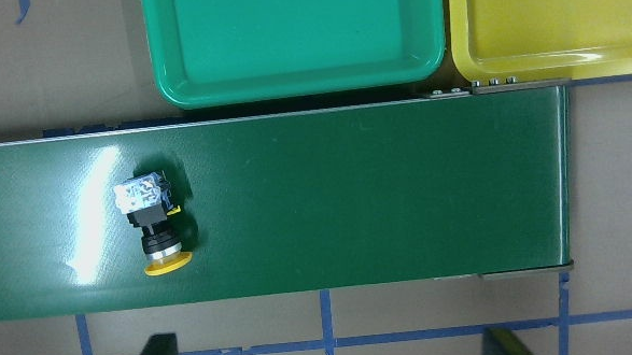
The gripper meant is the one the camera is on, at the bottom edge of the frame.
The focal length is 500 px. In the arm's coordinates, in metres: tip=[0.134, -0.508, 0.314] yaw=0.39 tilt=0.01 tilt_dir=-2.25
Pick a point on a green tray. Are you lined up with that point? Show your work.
Green tray: pixel (274, 0)
Spot straight below the gripper: (306, 197)
Offset right in the image ≈ -0.025 m
Offset up in the image ≈ 0.168 m
Image right, in the arm's axes = (cos(yaw), sin(yaw)) = (cos(0.39), sin(0.39)) = (0.925, 0.380)
Image up, in the arm's axes = (-sin(yaw), cos(yaw)) = (-0.380, 0.925)
Move = offset right * image right + offset up * image up = -0.025 * (0.925, 0.380) + 0.168 * (-0.380, 0.925) = (-0.087, 0.146) m
Goal = tip + move = (0.134, -0.508) + (-0.087, 0.146) = (0.047, -0.362) m
Distance to move = sqrt((-0.087)^2 + 0.146^2) = 0.170 m
Lined up (within 0.02 m)? 0.170 >= 0.02, so no
